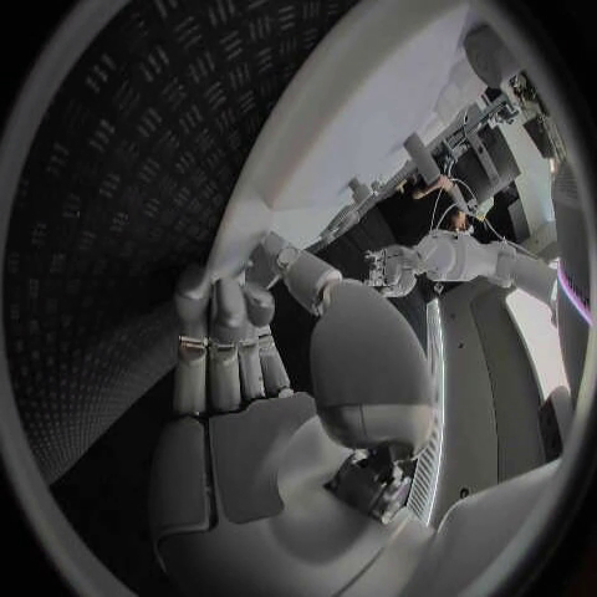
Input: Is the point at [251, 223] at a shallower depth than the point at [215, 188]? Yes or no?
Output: no
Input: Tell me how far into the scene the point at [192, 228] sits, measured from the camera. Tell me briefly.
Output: Around 67 mm.
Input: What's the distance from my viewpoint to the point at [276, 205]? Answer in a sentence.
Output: It's about 64 mm away.
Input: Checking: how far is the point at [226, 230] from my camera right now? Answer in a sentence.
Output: It's 80 mm away.
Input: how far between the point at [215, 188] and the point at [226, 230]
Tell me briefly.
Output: Roughly 22 mm in a straight line.
